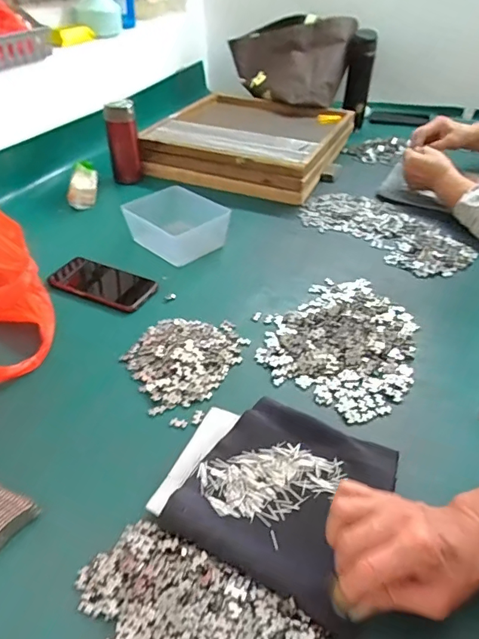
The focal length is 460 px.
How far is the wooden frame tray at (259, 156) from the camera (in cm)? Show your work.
Edges: (138, 134), (334, 162)
Physical size parallel to the image plane: about 47.4 cm
Size in the image = sqrt((334 - 138)^2 + (162 - 134)^2) = 198 px
Distance = focal length * physical size / size in the image = 460 * 47.4 / 198 = 110.1 cm
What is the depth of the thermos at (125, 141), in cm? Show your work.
Edges: (117, 101), (128, 184)
Physical size parallel to the image plane: about 18.2 cm
Size in the image = sqrt((128 - 117)^2 + (184 - 101)^2) = 84 px
Distance = focal length * physical size / size in the image = 460 * 18.2 / 84 = 99.7 cm
